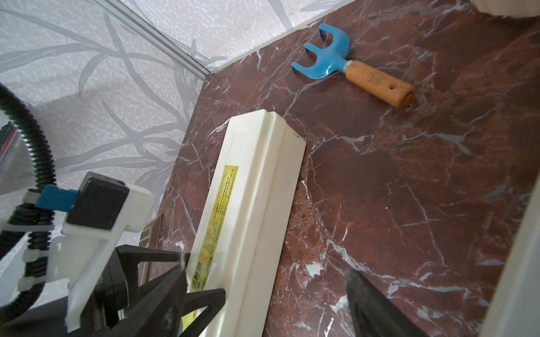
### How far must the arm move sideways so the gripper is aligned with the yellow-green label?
From here, 6.0 centimeters left.

